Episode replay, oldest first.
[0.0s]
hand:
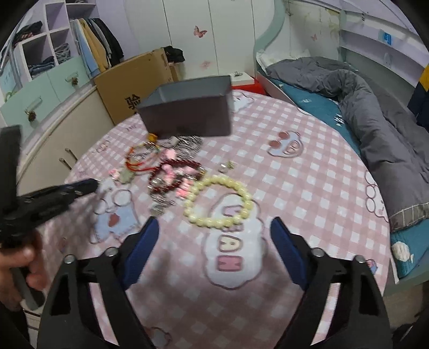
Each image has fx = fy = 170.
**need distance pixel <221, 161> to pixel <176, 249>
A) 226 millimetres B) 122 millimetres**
B) 122 millimetres

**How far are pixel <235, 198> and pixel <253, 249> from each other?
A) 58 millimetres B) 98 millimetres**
A) 58 millimetres

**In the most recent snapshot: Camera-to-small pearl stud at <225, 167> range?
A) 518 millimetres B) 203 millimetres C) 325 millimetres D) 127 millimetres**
B) 203 millimetres

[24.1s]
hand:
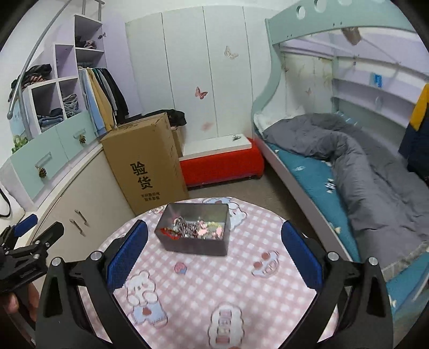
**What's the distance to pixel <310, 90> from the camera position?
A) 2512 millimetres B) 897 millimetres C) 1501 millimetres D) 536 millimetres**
C) 1501 millimetres

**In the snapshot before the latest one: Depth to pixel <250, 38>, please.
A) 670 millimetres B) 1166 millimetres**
B) 1166 millimetres

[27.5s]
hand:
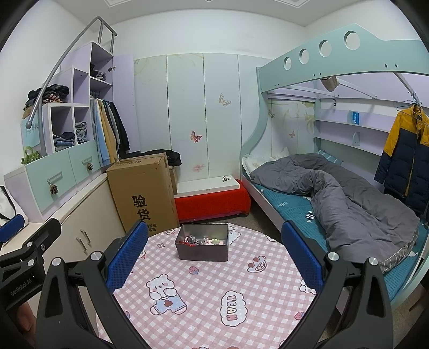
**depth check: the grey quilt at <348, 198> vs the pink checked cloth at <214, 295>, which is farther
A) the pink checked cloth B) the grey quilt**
B) the grey quilt

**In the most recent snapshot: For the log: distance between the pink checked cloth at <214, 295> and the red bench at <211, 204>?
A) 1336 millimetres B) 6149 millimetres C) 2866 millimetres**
A) 1336 millimetres

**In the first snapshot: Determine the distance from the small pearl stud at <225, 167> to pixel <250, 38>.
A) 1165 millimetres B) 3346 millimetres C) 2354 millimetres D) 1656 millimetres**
D) 1656 millimetres

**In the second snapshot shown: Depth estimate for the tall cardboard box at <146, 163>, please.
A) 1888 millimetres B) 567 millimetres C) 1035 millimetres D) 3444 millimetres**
C) 1035 millimetres

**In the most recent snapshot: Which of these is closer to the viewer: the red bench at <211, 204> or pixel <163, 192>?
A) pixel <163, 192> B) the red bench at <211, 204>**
A) pixel <163, 192>

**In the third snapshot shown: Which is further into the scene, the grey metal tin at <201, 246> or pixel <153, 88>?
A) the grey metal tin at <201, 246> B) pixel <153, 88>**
B) pixel <153, 88>

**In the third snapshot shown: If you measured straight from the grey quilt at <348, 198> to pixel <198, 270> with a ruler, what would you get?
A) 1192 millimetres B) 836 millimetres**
A) 1192 millimetres

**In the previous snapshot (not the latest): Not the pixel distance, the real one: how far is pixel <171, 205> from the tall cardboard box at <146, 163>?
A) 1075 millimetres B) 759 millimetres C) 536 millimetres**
B) 759 millimetres

